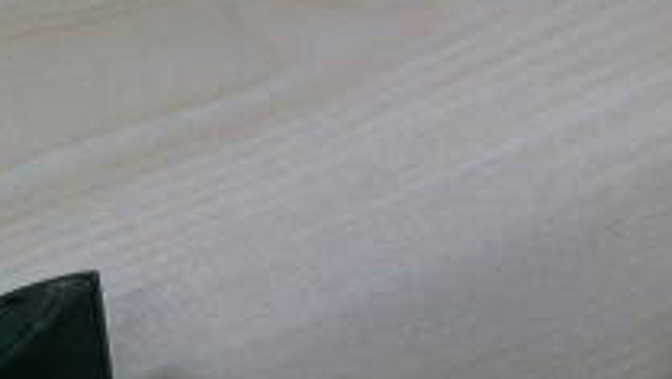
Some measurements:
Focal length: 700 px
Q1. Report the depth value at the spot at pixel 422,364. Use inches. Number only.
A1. 4.0

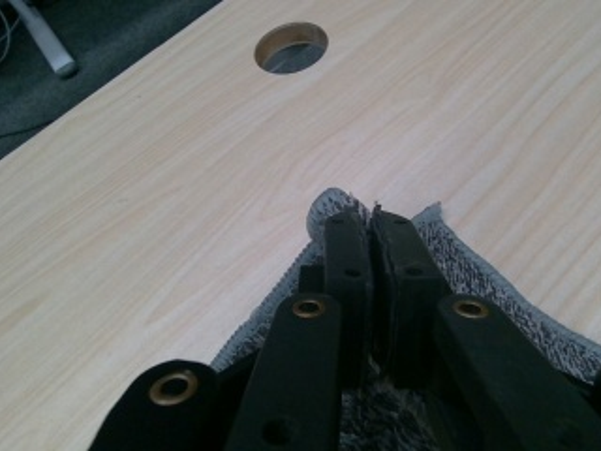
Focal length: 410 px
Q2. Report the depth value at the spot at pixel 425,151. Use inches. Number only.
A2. 8.3

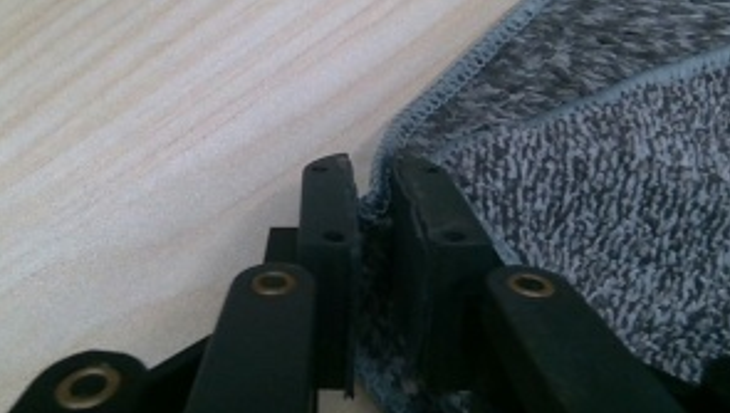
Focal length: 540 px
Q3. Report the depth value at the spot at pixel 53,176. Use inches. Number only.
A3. 4.5

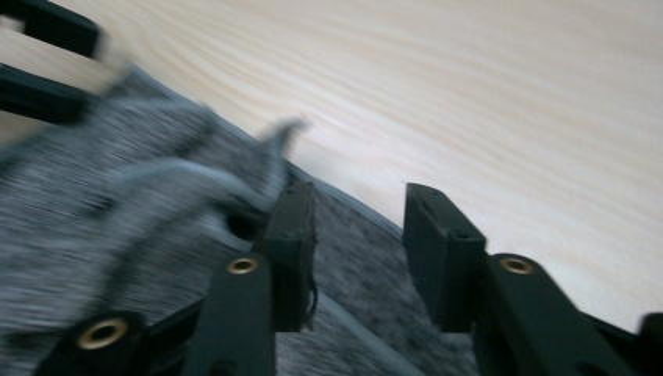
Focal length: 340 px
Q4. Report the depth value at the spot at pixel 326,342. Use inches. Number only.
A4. 5.8

